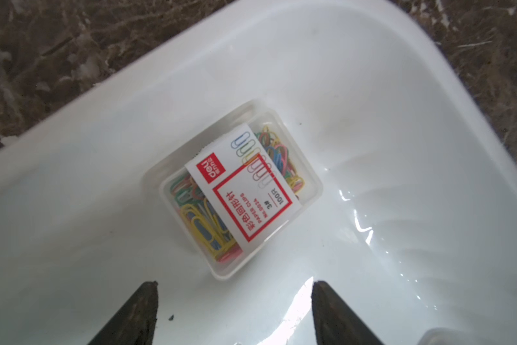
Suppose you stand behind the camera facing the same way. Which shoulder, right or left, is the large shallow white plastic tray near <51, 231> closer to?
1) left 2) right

1

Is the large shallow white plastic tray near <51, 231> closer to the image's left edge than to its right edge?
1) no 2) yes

2

